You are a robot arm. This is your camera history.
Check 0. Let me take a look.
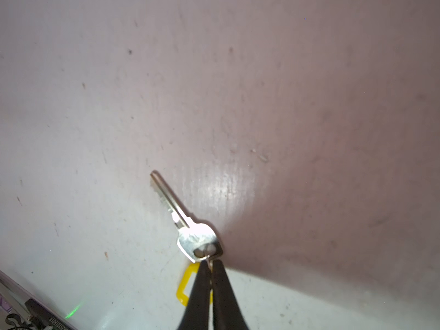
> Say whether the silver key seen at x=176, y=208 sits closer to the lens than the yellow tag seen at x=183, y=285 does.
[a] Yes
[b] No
a
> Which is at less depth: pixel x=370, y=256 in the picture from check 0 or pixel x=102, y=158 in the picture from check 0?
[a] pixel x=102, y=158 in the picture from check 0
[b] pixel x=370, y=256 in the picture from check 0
b
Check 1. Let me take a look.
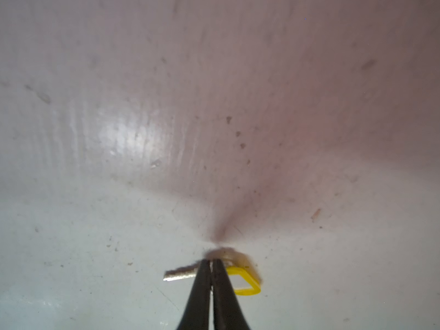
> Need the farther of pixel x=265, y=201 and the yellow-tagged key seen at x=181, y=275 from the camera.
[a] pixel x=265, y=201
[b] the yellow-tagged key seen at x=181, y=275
b
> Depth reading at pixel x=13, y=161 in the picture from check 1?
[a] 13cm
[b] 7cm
b
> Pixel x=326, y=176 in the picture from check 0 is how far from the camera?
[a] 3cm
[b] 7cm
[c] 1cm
b
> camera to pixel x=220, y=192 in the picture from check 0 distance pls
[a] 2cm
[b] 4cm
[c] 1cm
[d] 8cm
d
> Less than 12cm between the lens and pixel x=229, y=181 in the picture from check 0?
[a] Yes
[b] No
a
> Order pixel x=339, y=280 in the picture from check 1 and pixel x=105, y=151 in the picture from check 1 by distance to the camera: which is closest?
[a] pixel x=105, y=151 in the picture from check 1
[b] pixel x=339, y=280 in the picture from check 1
a
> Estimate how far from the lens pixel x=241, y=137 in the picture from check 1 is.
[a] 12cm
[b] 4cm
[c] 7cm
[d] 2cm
c
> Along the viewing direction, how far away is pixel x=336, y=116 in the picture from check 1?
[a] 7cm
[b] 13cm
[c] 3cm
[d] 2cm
a
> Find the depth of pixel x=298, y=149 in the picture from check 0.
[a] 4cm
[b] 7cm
b
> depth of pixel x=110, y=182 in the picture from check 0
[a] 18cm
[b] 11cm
b
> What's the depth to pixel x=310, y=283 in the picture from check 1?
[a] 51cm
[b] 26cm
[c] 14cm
c
